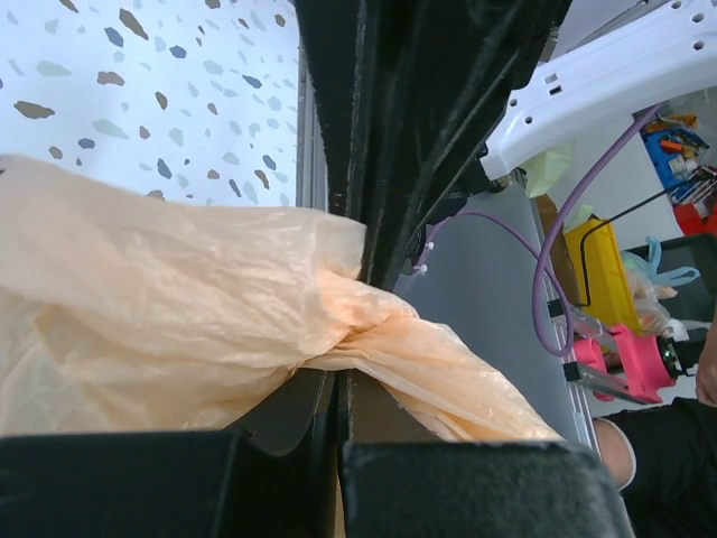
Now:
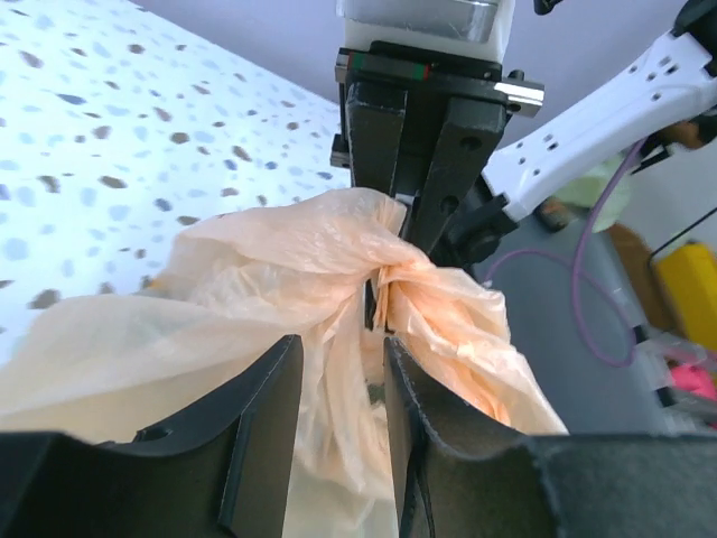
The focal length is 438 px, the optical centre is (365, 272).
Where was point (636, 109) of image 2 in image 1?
[670, 68]
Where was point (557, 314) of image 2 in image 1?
[489, 283]
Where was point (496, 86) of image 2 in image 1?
moved
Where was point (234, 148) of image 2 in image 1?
[122, 12]
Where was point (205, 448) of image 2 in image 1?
on the gripper
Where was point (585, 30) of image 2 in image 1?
out of view
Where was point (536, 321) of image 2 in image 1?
[470, 289]
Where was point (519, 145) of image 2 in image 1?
hidden
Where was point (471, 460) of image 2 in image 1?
on the gripper
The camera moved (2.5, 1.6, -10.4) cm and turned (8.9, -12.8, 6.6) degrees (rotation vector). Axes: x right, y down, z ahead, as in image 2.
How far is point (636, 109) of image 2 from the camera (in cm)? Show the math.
Match in image 1: (670, 68)
Lens distortion: small
Corrected for the turn = (670, 68) rotated by (-8.9, 12.8, -6.6) degrees = (786, 72)
Parallax in x = 786 - 636 = 150 px
Pixels from centre = 786 - 365 = 421 px
Depth = (focal length * move right - pixels from centre * move ahead) / parallax = (438 * 2.5 - 421 * (-10.4)) / 150 = (1095 - (-4378.4)) / 150 = 5473.4 / 150 = 36.5 cm
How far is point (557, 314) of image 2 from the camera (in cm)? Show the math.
Match in image 1: (489, 283)
Lens distortion: small
Corrected for the turn = (489, 283) rotated by (-8.9, 12.8, -6.6) degrees = (611, 334)
Parallax in x = 611 - 557 = 54 px
Pixels from centre = 611 - 365 = 246 px
Depth = (focal length * move right - pixels from centre * move ahead) / parallax = (438 * 2.5 - 246 * (-10.4)) / 54 = (1095 - (-2558.4)) / 54 = 3653.4 / 54 = 67.7 cm
